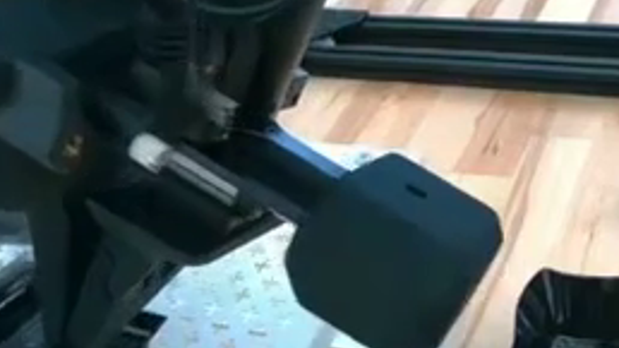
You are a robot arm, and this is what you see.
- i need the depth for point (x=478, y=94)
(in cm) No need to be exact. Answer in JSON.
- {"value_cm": 62}
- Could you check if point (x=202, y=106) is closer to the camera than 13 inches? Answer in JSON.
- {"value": true}
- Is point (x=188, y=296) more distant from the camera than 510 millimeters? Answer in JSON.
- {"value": false}
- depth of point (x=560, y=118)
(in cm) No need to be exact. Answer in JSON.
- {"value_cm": 57}
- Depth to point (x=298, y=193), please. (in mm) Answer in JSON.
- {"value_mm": 185}
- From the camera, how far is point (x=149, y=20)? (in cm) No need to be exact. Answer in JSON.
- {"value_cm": 15}
